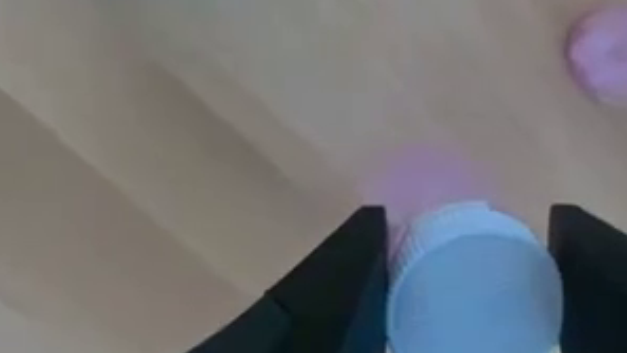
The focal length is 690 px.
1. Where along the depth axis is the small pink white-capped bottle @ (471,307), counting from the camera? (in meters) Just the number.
0.094
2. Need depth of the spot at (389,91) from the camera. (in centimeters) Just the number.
16.6
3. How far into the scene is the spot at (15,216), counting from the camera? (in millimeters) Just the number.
211
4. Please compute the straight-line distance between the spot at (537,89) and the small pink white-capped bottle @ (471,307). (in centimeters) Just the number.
9.2
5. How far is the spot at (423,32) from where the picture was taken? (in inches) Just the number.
6.5
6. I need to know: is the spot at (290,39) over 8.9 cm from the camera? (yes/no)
Yes.
